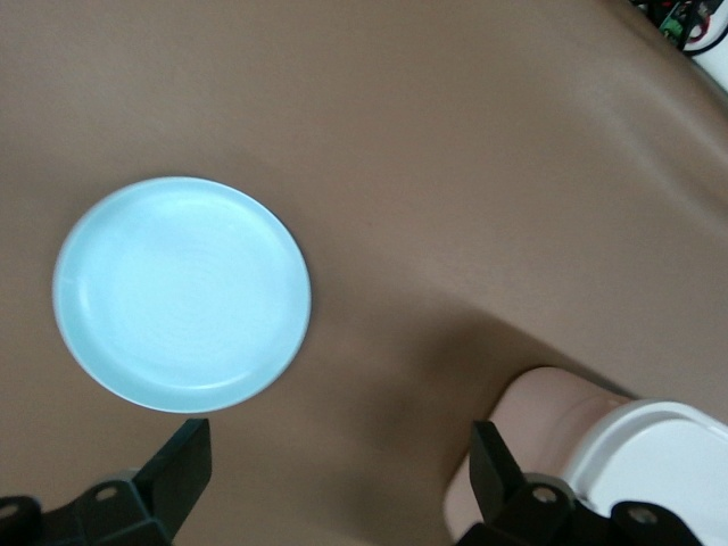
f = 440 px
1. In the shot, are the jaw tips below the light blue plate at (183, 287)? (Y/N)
Y.
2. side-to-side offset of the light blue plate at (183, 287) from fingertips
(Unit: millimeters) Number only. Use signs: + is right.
-137
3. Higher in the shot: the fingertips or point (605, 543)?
The fingertips.
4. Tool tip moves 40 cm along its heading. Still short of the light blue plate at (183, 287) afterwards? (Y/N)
N.
